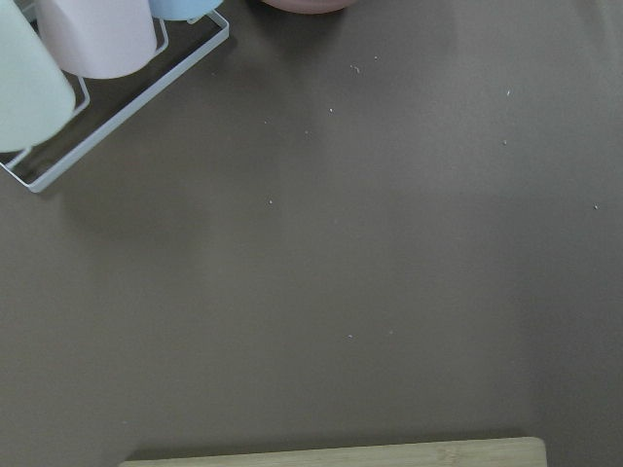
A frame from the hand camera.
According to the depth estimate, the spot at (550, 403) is 39.6 centimetres from the camera.
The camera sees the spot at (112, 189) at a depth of 37.5 centimetres.
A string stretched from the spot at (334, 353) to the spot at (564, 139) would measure 33.3 centimetres.
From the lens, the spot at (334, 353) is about 37.3 centimetres away.
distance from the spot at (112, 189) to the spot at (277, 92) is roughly 17.2 centimetres
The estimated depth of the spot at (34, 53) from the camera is 25.9 centimetres.
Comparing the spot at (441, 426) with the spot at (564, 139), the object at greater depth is the spot at (564, 139).
